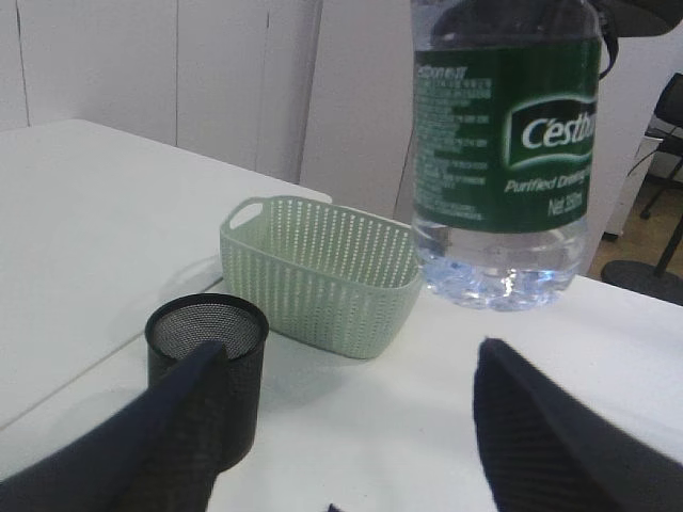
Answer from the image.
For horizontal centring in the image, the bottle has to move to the left.
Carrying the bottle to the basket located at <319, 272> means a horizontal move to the left in the frame.
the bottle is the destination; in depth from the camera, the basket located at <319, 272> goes closer
